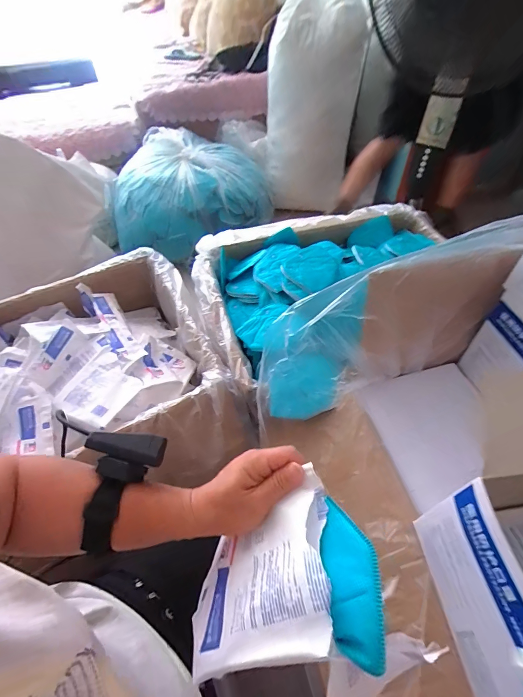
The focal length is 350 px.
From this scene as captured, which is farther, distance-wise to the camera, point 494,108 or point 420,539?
point 494,108

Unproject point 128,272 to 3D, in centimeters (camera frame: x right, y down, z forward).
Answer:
(-30.8, -17.7, 80.6)

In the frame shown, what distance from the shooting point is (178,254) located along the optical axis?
158.4 cm

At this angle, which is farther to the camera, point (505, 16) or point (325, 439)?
point (505, 16)

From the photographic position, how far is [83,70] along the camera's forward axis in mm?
1572

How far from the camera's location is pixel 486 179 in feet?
5.138

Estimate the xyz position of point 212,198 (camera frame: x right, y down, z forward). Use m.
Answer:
(-0.203, -0.618, 1.434)

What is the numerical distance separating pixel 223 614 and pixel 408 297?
0.421 m

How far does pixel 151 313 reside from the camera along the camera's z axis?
2.957ft

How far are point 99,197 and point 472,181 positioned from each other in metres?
1.599

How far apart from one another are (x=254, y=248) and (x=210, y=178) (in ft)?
2.418

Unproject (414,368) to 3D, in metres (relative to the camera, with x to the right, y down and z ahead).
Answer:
(0.262, 0.034, 0.596)

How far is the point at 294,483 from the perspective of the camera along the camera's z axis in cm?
30.3

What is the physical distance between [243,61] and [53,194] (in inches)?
52.62

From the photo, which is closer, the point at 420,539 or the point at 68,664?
the point at 68,664

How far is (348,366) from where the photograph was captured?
0.544m

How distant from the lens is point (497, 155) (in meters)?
1.440

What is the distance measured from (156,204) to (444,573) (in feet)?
4.831

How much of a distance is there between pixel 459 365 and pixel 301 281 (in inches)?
12.30

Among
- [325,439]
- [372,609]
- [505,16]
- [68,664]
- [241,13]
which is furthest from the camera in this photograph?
[241,13]

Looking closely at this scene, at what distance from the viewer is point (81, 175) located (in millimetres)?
1209

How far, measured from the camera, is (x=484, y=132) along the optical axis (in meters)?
1.222

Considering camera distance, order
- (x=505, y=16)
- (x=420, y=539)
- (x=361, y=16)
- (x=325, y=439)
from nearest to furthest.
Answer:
(x=420, y=539)
(x=325, y=439)
(x=505, y=16)
(x=361, y=16)
